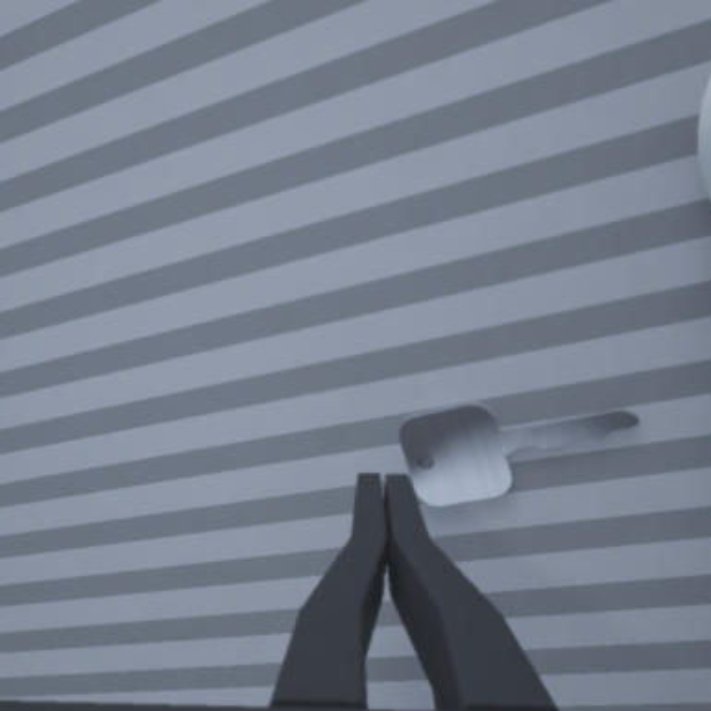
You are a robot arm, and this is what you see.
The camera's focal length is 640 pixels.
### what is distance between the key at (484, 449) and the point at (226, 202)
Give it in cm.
8.7

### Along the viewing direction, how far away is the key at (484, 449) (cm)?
15.4

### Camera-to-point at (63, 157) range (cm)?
16.4

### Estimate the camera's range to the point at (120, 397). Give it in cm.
17.9

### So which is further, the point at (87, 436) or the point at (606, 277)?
point at (87, 436)

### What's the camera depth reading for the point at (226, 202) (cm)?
15.6

